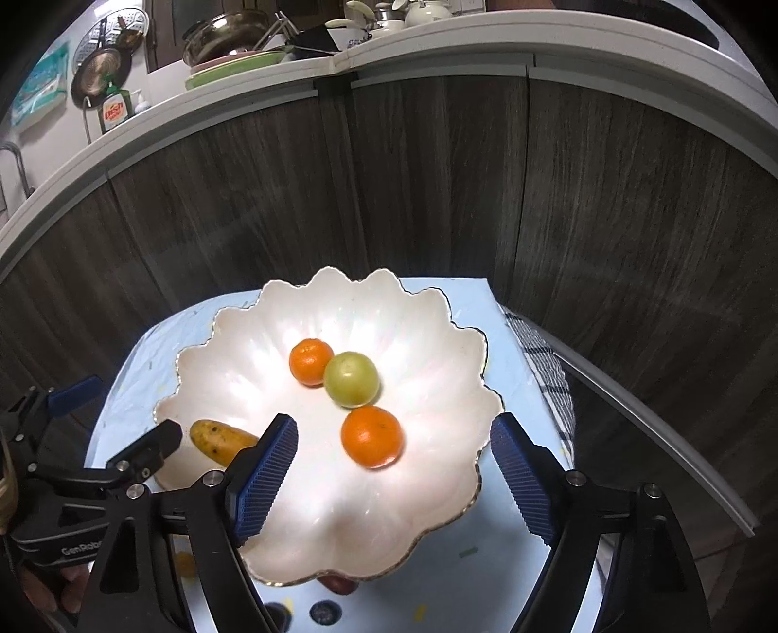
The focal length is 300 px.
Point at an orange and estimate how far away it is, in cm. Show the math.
Pixel: (371, 434)
Edge pixels: (343, 446), (400, 427)
Span in pixels = sqrt((400 - 343)**2 + (446 - 427)**2) = 60 px
Physical span ~ 4.4 cm
Distance = focal length * physical span / span in pixels = 300 * 4.4 / 60 = 22.0 cm
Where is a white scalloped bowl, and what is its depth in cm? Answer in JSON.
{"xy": [346, 519], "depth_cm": 18.9}
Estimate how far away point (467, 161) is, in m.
0.324
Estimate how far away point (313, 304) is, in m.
0.311
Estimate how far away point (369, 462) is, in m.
0.206
